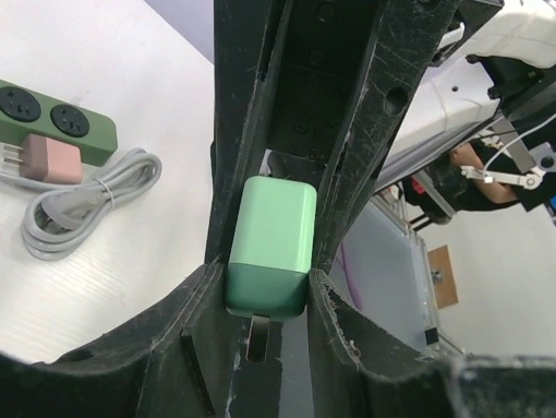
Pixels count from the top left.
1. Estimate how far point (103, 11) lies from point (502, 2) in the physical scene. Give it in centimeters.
49.5 cm.
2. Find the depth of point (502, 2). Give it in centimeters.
27.4 cm.
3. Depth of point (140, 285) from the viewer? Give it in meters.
0.407 m.
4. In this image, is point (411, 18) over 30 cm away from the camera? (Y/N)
N.
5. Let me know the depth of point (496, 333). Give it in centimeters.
224.8 cm.
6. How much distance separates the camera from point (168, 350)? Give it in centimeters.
7.5 cm.
